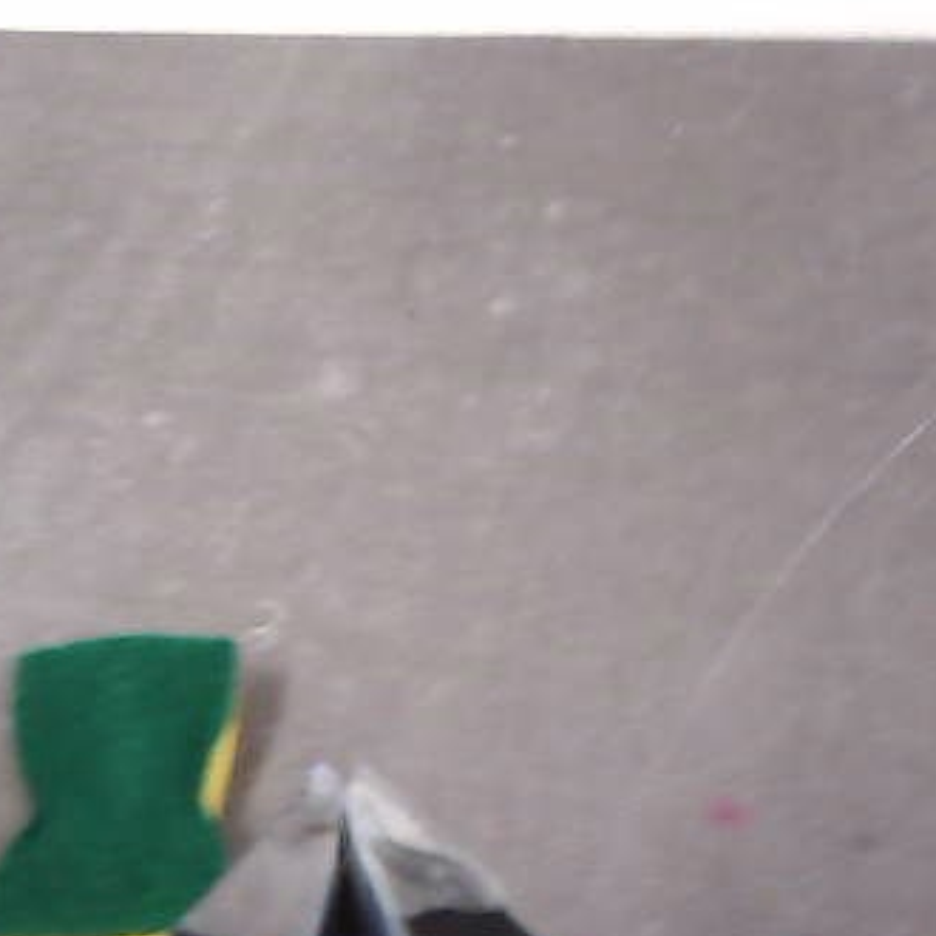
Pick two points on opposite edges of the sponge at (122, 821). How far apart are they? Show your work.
Real size: about 5.8 cm
Endpoints: (30, 804), (228, 841)
Size in pixels = sqrt((228 - 30)^2 + (841 - 804)^2) = 201 px
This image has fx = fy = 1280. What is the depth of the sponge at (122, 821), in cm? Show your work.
Distance = focal length * real size / size in pixels = 1280 * 5.8 / 201 = 36.9 cm
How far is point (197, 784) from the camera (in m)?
0.358
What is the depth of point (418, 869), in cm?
10.8
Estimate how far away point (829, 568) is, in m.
0.437
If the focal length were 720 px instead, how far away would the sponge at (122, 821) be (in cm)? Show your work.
Distance = focal length * real size / size in pixels = 720 * 5.8 / 201 = 20.8 cm
